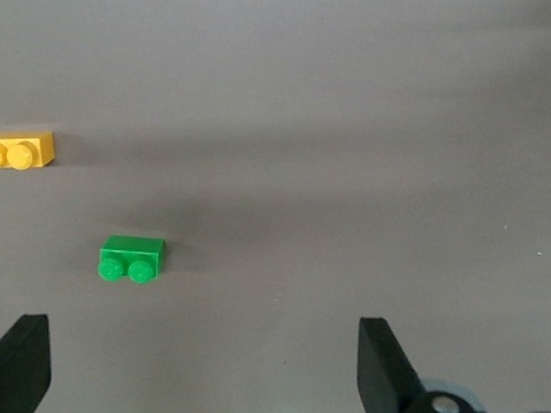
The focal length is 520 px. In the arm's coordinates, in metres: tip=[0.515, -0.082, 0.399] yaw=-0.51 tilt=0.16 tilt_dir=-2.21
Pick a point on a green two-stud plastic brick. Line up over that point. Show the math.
Green two-stud plastic brick: pixel (135, 258)
Where the gripper would land: (237, 97)
Gap right in the image ≈ -0.112 m
Gap up in the image ≈ -0.165 m
Image right, in the arm's axes = (cos(yaw), sin(yaw)) = (cos(-0.51), sin(-0.51)) = (0.873, -0.488)
Image up, in the arm's axes = (-sin(yaw), cos(yaw)) = (0.488, 0.873)
Move = gap right · image right + gap up · image up = -0.112 · (0.873, -0.488) + (-0.165) · (0.488, 0.873) = (-0.178, -0.089) m
Target = tip + move = (0.515, -0.082) + (-0.178, -0.089) = (0.337, -0.171) m
Distance to move = √((-0.178)² + (-0.089)²) = 0.199 m
Already lined up (within 0.02 m)? 0.199 ≥ 0.02, so no
